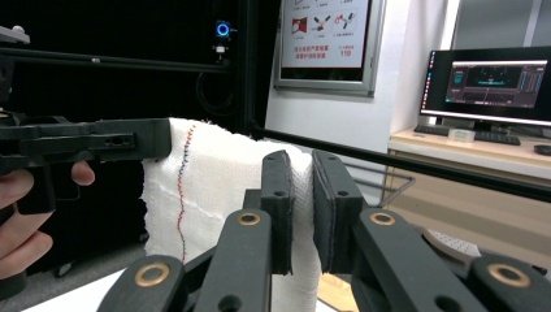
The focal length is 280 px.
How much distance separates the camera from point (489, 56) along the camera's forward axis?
53.91 inches

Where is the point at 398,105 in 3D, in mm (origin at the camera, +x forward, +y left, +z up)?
(1352, -592, 239)

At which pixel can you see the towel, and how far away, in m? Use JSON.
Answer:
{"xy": [209, 189], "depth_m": 0.154}

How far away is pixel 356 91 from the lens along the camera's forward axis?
4.593 ft

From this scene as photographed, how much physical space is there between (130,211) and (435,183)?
1.59 meters

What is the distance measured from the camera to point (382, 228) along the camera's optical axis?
65mm

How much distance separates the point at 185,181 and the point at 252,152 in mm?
61

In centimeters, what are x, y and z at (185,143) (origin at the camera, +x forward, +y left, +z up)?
(17.0, 5.4, 0.7)

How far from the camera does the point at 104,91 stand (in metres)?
1.17

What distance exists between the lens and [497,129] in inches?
58.17

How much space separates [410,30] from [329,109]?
0.52 m

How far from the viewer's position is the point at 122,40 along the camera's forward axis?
1.15 m

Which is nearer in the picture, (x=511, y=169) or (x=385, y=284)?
(x=385, y=284)

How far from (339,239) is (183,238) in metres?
0.12

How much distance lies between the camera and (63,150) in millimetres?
145

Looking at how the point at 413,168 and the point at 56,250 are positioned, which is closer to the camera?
the point at 413,168

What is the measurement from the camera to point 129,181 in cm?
153.1

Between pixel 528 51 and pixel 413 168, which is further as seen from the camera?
pixel 528 51
